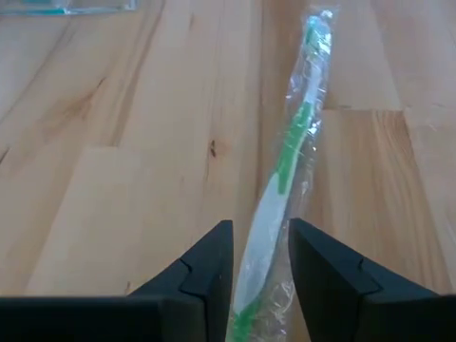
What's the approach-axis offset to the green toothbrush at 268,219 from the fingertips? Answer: 0.027 m.
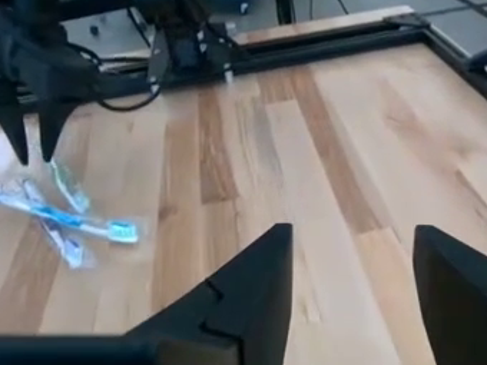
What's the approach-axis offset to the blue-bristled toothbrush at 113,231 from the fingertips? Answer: 0.289 m.
